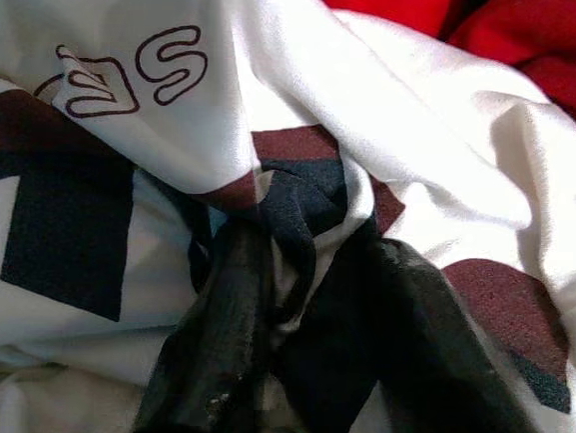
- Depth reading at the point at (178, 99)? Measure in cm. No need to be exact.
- 8 cm
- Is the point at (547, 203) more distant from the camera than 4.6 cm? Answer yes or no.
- yes
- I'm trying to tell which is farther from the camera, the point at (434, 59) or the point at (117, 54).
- the point at (434, 59)
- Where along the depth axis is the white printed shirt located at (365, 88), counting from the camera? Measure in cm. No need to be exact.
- 9 cm
